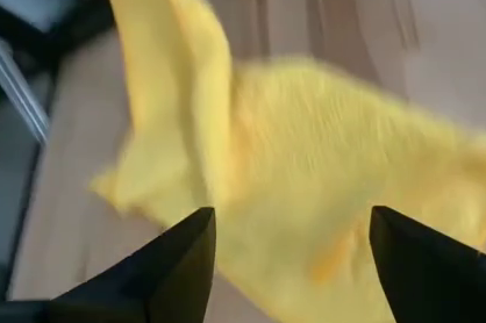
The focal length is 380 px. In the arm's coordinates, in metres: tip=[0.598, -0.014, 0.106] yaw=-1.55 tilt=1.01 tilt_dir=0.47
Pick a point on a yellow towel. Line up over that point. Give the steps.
Yellow towel: pixel (271, 141)
Going straight down, the gripper lands at: (400, 279)
Offset right in the picture: about -0.065 m
Offset up in the picture: about 0.093 m
Picture right, in the arm's axes = (cos(yaw), sin(yaw)) = (cos(-1.55), sin(-1.55)) = (0.021, -1.000)
Picture up, in the arm's axes = (-sin(yaw), cos(yaw)) = (1.000, 0.021)
Move = offset right * picture right + offset up * picture up = -0.065 * (0.021, -1.000) + 0.093 * (1.000, 0.021) = (0.092, 0.067) m
Target = tip + move = (0.598, -0.014) + (0.092, 0.067) = (0.690, 0.053) m
Distance to move = sqrt(0.092^2 + 0.067^2) = 0.114 m
Already lined up (within 0.02 m)? 0.114 >= 0.02, so no
